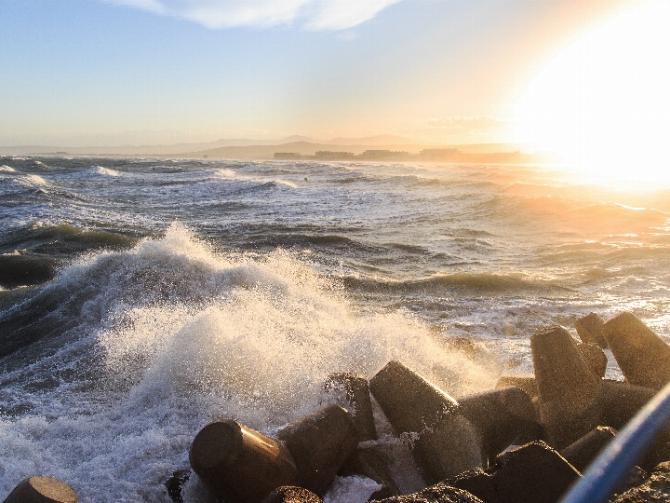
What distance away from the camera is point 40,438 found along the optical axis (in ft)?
11.2

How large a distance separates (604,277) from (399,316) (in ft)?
16.0

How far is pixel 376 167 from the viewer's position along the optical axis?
58.3 m

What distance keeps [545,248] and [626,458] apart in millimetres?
11473

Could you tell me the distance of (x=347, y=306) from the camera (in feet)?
23.7

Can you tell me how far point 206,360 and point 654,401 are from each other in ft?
10.8

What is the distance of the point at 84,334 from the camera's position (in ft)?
19.2

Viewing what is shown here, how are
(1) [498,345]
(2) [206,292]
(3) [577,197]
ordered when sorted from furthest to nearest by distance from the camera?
(3) [577,197] > (2) [206,292] > (1) [498,345]

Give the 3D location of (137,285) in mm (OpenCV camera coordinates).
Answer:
(-3066, 527, 7436)

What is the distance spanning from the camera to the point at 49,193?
20.9 meters

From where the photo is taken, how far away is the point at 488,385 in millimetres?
4549

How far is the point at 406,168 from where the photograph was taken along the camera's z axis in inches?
2186

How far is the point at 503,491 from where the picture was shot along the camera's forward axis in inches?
87.8

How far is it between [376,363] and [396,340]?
539 mm

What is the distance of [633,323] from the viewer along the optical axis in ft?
13.0

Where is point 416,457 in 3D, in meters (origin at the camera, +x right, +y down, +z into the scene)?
(0.53, 1.33, 3.15)

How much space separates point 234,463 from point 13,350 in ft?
14.7

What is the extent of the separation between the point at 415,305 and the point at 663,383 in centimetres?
401

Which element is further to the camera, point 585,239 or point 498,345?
point 585,239

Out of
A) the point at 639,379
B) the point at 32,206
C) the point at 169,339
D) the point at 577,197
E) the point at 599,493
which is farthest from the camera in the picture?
the point at 577,197

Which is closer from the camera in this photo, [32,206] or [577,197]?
[32,206]

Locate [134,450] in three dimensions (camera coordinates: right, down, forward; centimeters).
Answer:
(-134, 132, 319)

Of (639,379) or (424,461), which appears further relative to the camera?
(639,379)
